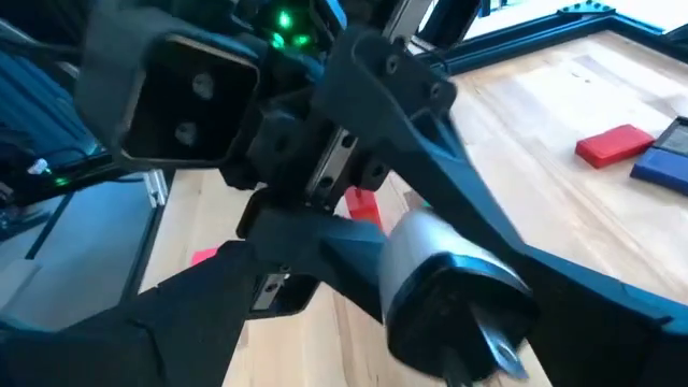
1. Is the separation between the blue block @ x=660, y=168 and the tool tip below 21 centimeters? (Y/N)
N
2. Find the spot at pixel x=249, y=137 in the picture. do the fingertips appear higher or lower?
lower
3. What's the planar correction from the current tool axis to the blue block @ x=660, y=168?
right by 28.2 centimeters and down by 3.7 centimeters
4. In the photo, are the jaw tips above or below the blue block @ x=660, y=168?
below
